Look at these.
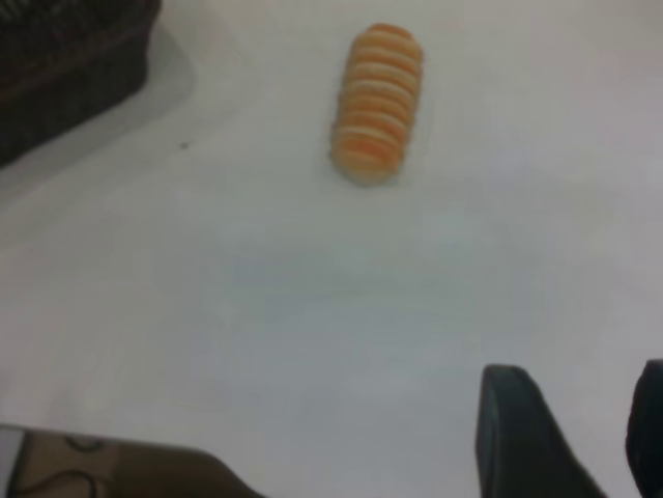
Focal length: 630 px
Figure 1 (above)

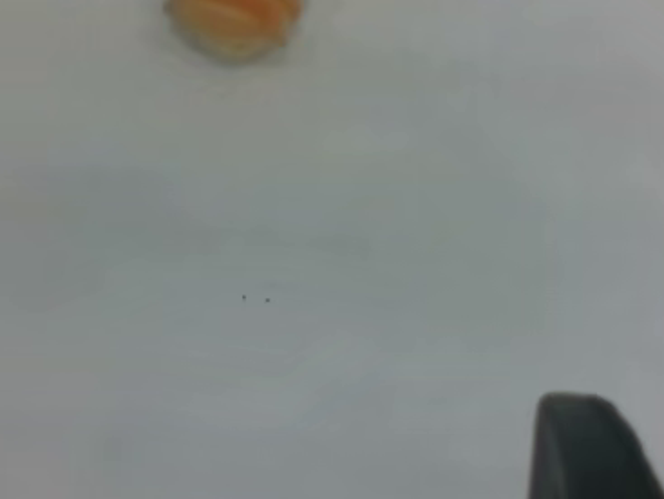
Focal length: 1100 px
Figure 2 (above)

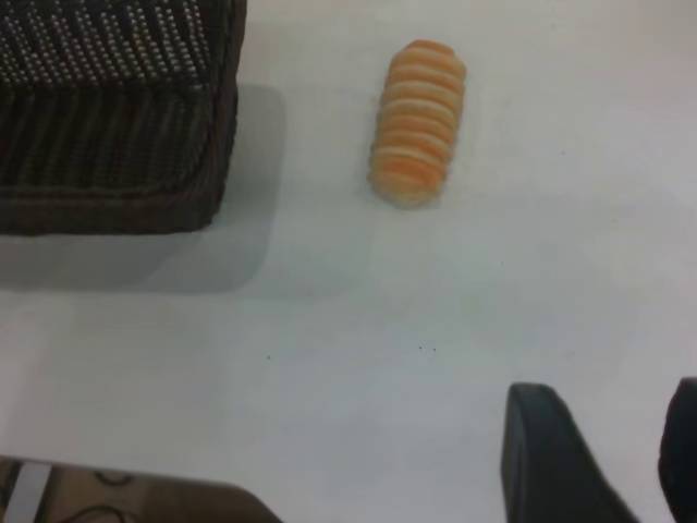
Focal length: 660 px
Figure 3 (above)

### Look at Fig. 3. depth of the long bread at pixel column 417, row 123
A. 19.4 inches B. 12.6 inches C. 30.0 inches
A.

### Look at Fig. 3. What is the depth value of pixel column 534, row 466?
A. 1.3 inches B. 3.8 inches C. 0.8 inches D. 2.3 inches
B.

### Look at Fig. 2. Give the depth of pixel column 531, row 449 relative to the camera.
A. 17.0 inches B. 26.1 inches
A.

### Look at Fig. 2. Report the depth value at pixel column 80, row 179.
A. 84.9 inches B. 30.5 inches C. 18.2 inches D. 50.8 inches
C.

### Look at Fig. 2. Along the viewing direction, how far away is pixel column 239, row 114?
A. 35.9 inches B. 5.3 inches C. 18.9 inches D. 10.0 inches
C.

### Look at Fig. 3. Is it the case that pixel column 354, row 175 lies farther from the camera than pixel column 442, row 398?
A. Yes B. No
A.

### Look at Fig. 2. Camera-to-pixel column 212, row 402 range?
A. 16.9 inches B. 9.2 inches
A.

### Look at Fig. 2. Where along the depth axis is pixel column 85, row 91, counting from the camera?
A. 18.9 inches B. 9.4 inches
A.

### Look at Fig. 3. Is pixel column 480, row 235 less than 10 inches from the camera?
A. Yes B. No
B.

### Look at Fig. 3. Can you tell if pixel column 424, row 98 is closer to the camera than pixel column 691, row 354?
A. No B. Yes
A.

